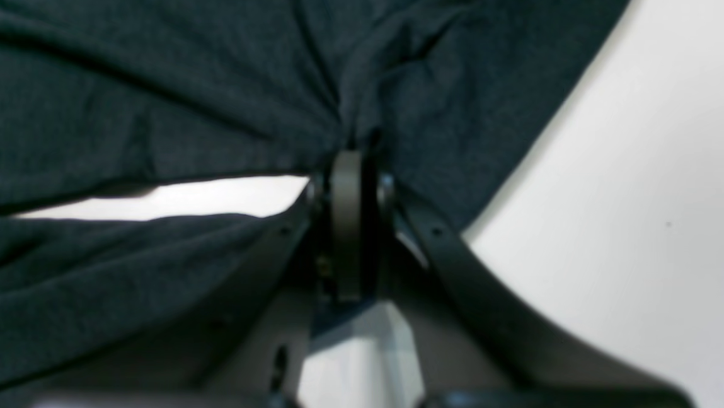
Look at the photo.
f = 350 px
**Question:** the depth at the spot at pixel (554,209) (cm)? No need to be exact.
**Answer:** Estimated at 13 centimeters.

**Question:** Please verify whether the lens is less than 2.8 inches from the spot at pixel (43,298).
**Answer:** Nope.

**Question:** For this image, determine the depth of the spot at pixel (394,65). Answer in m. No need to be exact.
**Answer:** Looks like 0.14 meters.

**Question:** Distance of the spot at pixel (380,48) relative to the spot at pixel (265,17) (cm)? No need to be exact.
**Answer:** Around 5 centimeters.

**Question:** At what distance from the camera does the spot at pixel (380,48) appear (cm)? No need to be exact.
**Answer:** Maybe 13 centimeters.

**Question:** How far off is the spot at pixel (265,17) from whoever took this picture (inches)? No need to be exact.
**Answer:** The spot at pixel (265,17) sits about 6 inches away.

